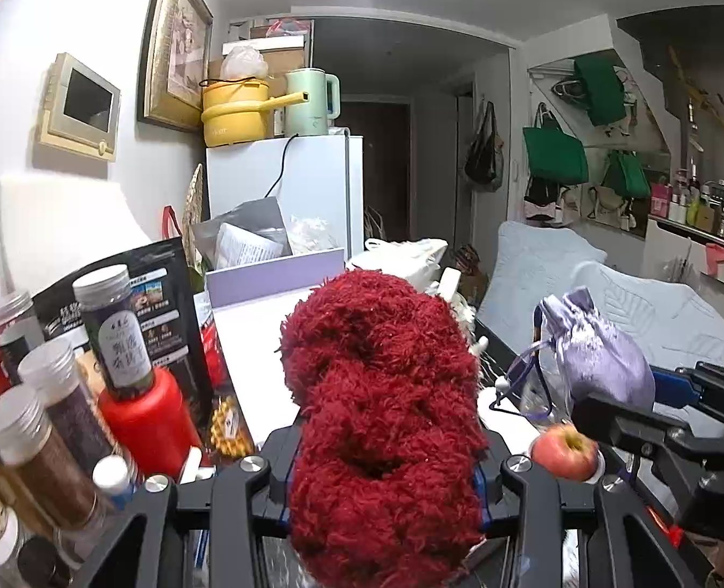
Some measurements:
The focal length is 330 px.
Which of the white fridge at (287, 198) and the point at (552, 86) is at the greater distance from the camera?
the point at (552, 86)

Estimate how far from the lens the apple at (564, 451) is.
around 26.6 centimetres

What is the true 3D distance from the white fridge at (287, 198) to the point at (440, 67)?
around 224.9 centimetres

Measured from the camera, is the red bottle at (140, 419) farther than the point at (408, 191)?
no

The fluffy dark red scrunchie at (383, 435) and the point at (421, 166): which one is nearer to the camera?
the fluffy dark red scrunchie at (383, 435)

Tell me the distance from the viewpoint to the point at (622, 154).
around 167.3 centimetres

